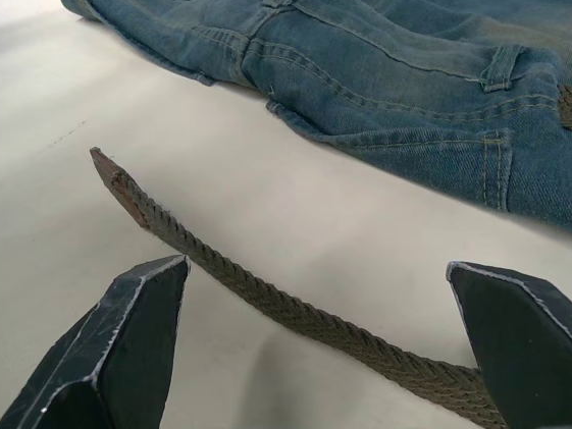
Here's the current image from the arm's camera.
(1) Please give distance of the surface at column 569, row 96 from the surface at column 167, row 0.
Solution: approx. 326 mm
(2) Which is further into the scene, the surface at column 569, row 96 or the surface at column 548, row 19?
Solution: the surface at column 548, row 19
(3) In terms of distance from the camera, does the surface at column 167, row 0 exceed the surface at column 90, row 336?
Solution: yes
(4) Give me the direct distance from the surface at column 238, row 408 to the surface at column 90, row 336.
Solution: approx. 81 mm
(5) Given the surface at column 295, row 201 and the surface at column 238, row 408, return the one farther from the camera.
Solution: the surface at column 295, row 201
(6) how far is the surface at column 295, row 201 from the surface at column 548, row 19 in real life
Solution: approx. 262 mm
(7) What is the depth value of the surface at column 133, row 213?
Solution: approx. 184 mm
